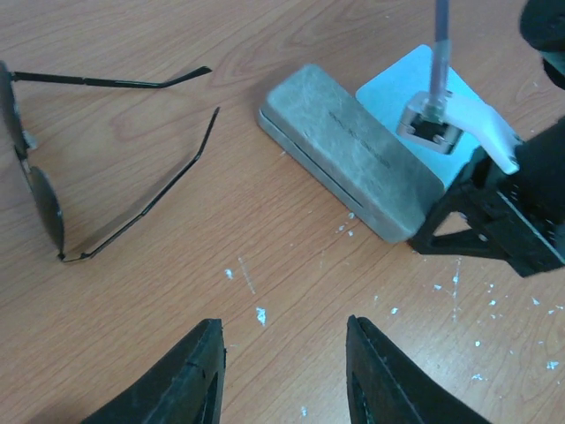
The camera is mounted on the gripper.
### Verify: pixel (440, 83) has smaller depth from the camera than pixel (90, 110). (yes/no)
Yes.

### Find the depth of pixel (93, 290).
22.8 centimetres.

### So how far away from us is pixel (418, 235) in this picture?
28.1 centimetres.

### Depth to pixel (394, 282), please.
28.6 centimetres.

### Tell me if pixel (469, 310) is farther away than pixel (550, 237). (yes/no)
Yes.

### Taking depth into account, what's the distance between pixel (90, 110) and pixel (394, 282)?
28.0 centimetres.

